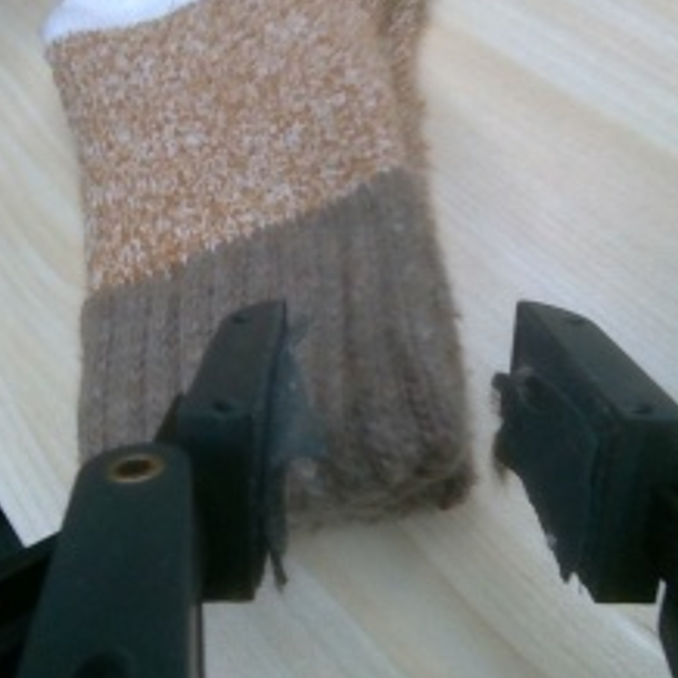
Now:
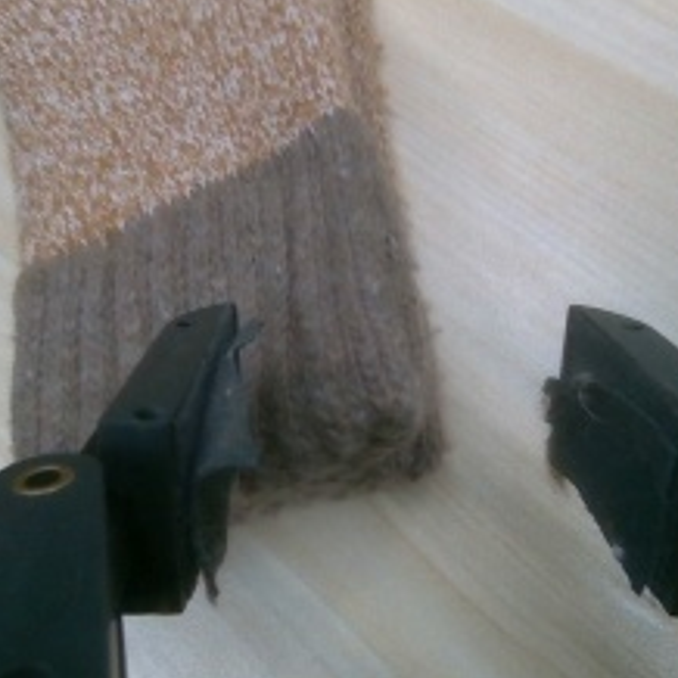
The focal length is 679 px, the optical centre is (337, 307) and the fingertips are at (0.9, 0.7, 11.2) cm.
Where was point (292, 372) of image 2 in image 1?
[347, 406]
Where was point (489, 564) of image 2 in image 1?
[506, 589]
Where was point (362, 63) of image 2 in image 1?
[407, 120]
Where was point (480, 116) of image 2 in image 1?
[514, 175]
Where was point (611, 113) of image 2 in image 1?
[634, 180]
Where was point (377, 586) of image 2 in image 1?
[401, 604]
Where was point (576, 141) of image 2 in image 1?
[602, 204]
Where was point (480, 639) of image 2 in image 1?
[495, 658]
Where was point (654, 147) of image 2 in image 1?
[673, 214]
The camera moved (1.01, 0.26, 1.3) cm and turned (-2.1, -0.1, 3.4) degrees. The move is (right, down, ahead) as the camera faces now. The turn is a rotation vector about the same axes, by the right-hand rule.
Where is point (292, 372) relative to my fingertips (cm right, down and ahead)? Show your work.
In image 1: (347, 406)
Lens distortion: small
With the camera's turn undone = (347, 406) rotated by (2.1, 0.1, -3.4) degrees = (353, 380)
Shift in x = 353 - 292 = 61 px
Pixels from centre = 353 - 337 = 16 px
Depth = (focal length * move right - pixels from centre * move ahead) / shift = (679 * 1.01 - 16 * 1.3) / 61 = (685.79 - 20.8) / 61 = 664.99 / 61 = 10.9 cm
Right of the camera = (x - centre x) * depth / focal length = (292 - 337) * 10.9 / 679 = -0.7 cm
Down from the camera = (y - centre y) * depth / focal length = (372 - 307) * 10.9 / 679 = 1.0 cm
Offset = (right, down, depth) - fingertips = (-0.7, 1.0, 10.9) - (0.9, 0.7, 11.2) = (-1.6, 0.3, -0.3) cm
Would closing now pinch that exact spot? yes
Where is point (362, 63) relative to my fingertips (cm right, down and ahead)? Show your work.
In image 1: (407, 120)
Lens distortion: small
With the camera's turn undone = (407, 120) rotated by (2.1, 0.1, -3.4) degrees = (397, 89)
Shift in x = 397 - 362 = 35 px
Pixels from centre = 397 - 337 = 60 px
Depth = (focal length * move right - pixels from centre * move ahead) / shift = (679 * 1.01 - 60 * 1.3) / 35 = (685.79 - 78) / 35 = 607.79 / 35 = 17.4 cm
Right of the camera = (x - centre x) * depth / focal length = (362 - 337) * 17.4 / 679 = 0.6 cm
Down from the camera = (y - centre y) * depth / focal length = (63 - 307) * 17.4 / 679 = -6.3 cm
Offset = (right, down, depth) - fingertips = (0.6, -6.3, 17.4) - (0.9, 0.7, 11.2) = (-0.3, -7.0, 6.2) cm
Would closing now pinch that exact spot? no
